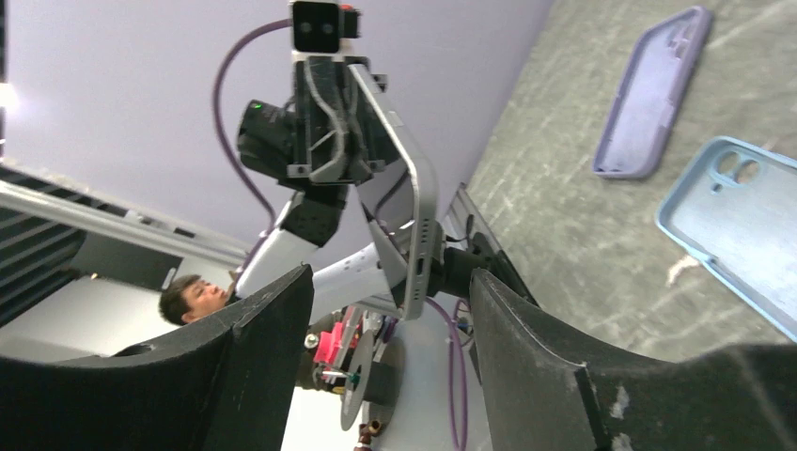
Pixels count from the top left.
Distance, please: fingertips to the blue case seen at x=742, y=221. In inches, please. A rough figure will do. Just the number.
10

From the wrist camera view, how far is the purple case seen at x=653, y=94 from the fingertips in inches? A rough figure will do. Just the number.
14

